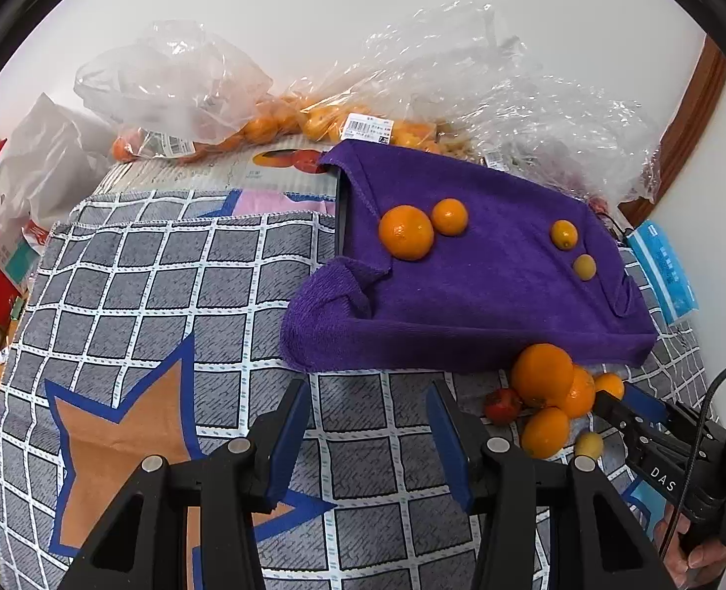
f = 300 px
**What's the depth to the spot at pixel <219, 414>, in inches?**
5.5in

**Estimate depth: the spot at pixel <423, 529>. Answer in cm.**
12.4cm

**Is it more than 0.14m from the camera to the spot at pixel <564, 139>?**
yes

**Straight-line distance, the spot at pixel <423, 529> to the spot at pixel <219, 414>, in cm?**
12.5cm

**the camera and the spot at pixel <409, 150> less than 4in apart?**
no

